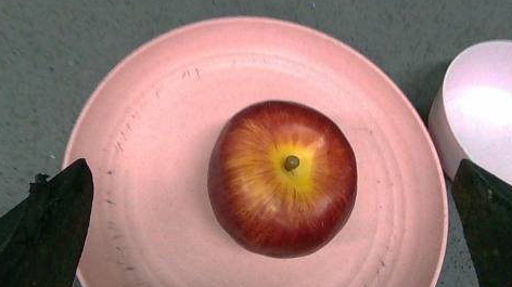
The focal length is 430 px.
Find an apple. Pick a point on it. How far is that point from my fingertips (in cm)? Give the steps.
Where the fingertips would meet: pixel (271, 174), depth ≈ 10.2 cm
Apple: pixel (283, 162), depth ≈ 20.4 cm
Ahead = object depth - fingertip depth = 20.4 - 10.2 = 10.2 cm
Right of the fingertips ≈ 1.6 cm
Down from the fingertips ≈ 1.3 cm
Distance = √(ahead² + right² + down²) = √(10.2² + 1.6² + 1.3²) = 10.4 cm
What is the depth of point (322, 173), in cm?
20.4
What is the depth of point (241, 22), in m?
0.30
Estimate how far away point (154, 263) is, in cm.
24.3
